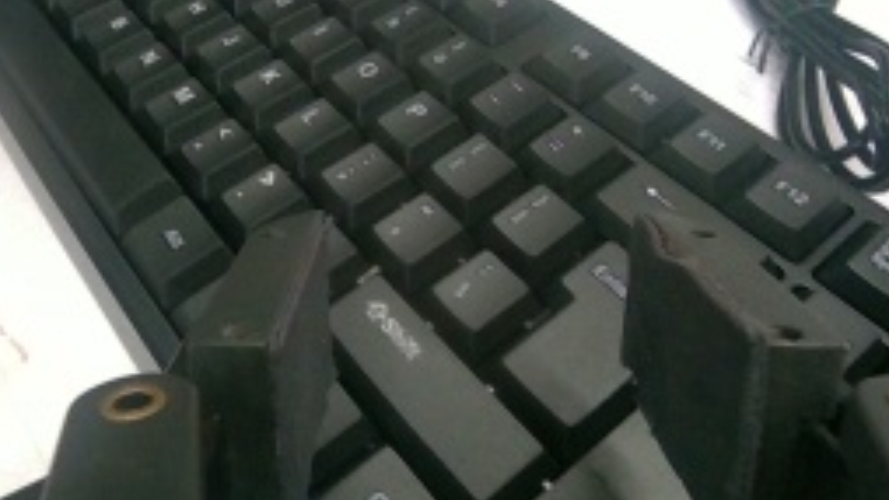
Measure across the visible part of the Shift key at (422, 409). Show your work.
Real span: about 1.8 cm
Endpoints: (391, 439), (467, 367)
Apparent span = sqrt((467 - 391)^2 + (439 - 367)^2) = 105 px
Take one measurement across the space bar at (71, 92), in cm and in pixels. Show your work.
Real span: about 1.6 cm
Endpoints: (36, 116), (92, 79)
Apparent span = sqrt((92 - 36)^2 + (116 - 79)^2) = 67 px
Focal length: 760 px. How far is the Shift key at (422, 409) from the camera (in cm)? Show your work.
Distance = focal length * real span / apparent span = 760 * 1.8 / 105 = 13.0 cm
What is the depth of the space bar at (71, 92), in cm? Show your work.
Distance = focal length * real span / apparent span = 760 * 1.6 / 67 = 18.1 cm
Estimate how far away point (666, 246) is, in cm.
9.0
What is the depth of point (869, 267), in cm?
13.6
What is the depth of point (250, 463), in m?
0.074
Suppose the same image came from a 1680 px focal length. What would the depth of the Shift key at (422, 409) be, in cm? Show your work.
Distance = focal length * real span / apparent span = 1680 * 1.8 / 105 = 28.8 cm
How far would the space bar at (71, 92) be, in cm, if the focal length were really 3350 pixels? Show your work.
Distance = focal length * real span / apparent span = 3350 * 1.6 / 67 = 80.0 cm
